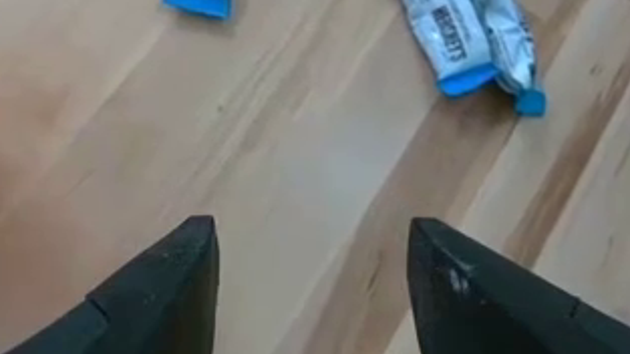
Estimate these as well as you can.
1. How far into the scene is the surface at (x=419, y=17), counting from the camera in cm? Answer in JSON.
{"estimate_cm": 35.0}
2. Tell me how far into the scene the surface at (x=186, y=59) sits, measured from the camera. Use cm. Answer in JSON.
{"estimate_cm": 32.3}
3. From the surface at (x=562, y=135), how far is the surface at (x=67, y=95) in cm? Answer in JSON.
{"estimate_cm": 26.4}
